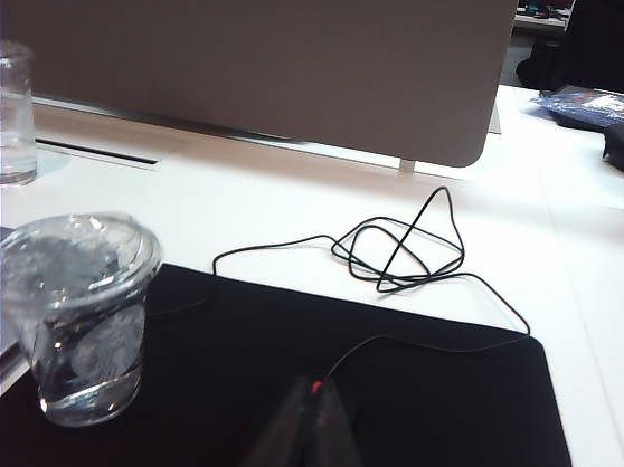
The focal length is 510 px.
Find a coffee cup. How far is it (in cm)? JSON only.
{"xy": [78, 316], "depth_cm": 26.2}
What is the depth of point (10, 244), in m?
0.290
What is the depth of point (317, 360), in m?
0.381
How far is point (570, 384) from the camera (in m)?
0.398
